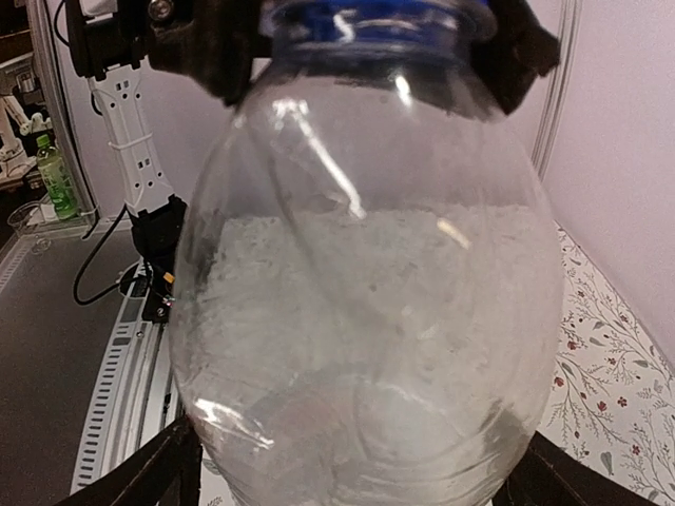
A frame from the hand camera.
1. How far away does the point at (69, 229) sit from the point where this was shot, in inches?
Approx. 25.6 in
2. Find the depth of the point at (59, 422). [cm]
Approx. 32.9 cm
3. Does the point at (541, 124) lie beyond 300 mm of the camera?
Yep
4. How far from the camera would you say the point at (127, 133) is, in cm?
Approx. 36.6 cm
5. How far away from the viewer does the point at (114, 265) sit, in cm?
Approx. 56.8 cm
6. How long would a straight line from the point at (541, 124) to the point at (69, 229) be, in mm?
Approx. 1091 mm
